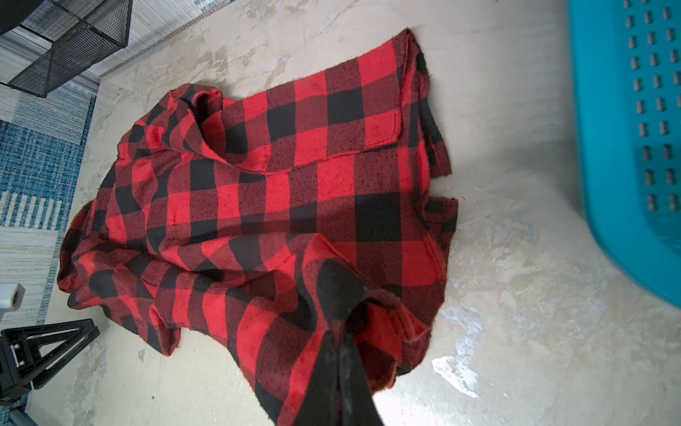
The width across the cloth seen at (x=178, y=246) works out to 324 mm.
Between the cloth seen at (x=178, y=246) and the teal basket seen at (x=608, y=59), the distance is 372 mm.
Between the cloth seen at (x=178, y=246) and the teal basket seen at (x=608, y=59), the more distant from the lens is the cloth.
